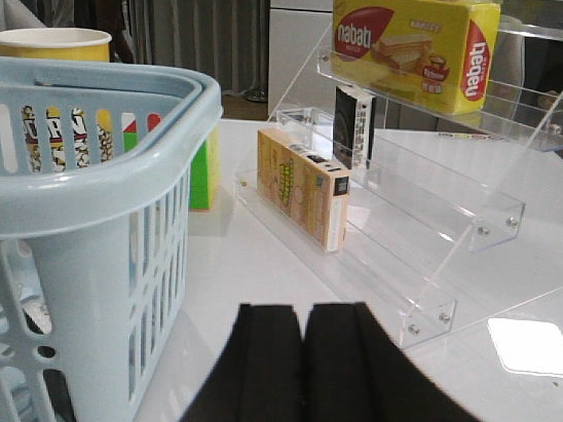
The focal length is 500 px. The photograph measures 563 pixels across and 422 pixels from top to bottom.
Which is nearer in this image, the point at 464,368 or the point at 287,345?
the point at 287,345

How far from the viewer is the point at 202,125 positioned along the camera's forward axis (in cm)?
28.8

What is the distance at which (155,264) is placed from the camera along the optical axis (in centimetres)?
30.1

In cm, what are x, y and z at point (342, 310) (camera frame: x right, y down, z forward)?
(1.3, 2.1, 10.7)

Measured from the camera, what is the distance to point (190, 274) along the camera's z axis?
0.467m

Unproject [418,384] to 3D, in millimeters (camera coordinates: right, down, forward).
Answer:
(22, 28, 81)

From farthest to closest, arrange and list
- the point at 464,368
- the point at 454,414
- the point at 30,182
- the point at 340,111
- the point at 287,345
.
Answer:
1. the point at 340,111
2. the point at 464,368
3. the point at 30,182
4. the point at 287,345
5. the point at 454,414

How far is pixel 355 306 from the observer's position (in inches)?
4.30

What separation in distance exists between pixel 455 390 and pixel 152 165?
0.862 feet

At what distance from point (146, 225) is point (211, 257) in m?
0.228

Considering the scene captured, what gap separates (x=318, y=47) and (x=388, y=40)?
122 mm

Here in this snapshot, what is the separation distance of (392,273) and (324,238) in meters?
0.074

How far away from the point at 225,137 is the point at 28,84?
17.70 inches

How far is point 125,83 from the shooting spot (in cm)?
37.6

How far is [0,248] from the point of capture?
0.665ft

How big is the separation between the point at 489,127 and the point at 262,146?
0.246m

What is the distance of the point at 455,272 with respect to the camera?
48.6 cm

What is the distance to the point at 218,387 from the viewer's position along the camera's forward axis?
0.084 m

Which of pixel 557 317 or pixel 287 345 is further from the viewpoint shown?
pixel 557 317

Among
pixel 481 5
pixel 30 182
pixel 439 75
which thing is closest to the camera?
pixel 30 182

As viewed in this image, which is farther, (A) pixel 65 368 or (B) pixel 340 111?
(B) pixel 340 111

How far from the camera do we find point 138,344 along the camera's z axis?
0.958 feet

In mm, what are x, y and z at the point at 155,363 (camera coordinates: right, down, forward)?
(-83, 101, 341)
